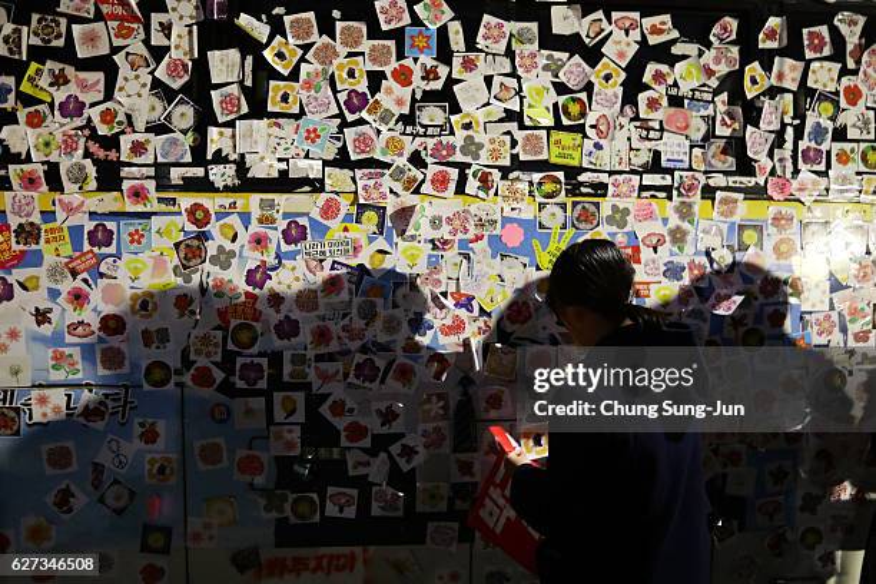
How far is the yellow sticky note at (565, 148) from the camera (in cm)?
396.3
